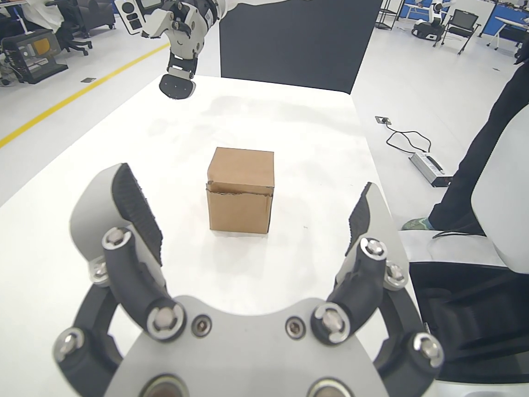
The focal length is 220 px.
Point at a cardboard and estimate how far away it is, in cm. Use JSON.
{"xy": [240, 185], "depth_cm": 23.9}
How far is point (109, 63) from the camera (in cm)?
267.4
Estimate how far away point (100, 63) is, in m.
2.683
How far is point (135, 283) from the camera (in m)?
0.067
